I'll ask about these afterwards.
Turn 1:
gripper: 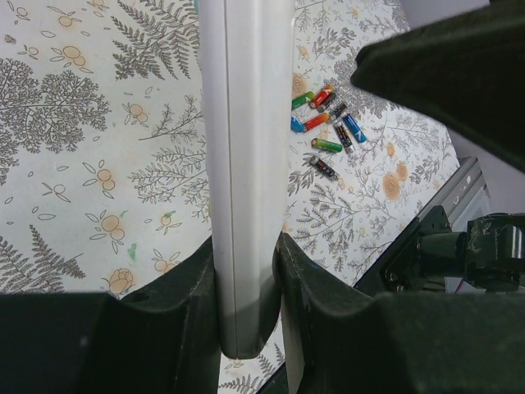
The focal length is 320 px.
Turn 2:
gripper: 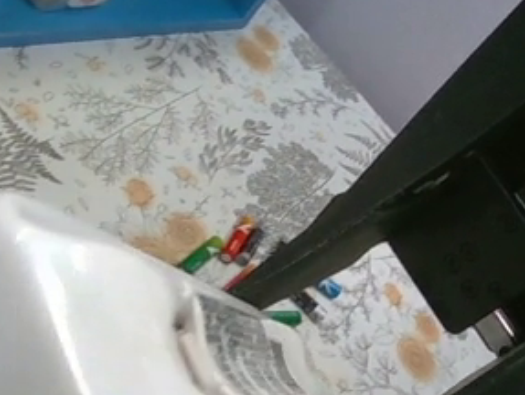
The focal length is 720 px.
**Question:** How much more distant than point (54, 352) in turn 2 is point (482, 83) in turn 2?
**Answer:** How much farther point (482, 83) in turn 2 is than point (54, 352) in turn 2 from the camera: 11.6 cm.

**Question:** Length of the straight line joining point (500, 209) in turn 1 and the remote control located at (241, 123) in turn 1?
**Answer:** The distance of point (500, 209) in turn 1 from the remote control located at (241, 123) in turn 1 is about 76.1 cm.

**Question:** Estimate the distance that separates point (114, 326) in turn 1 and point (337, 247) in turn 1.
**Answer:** A straight line from point (114, 326) in turn 1 to point (337, 247) in turn 1 would be 36.0 cm long.

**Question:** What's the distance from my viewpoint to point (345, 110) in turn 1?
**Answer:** Relative to the camera, point (345, 110) in turn 1 sits at a depth of 41.8 cm.

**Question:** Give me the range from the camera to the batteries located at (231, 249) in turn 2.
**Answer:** In camera coordinates, the batteries located at (231, 249) in turn 2 has a depth of 47.5 cm.

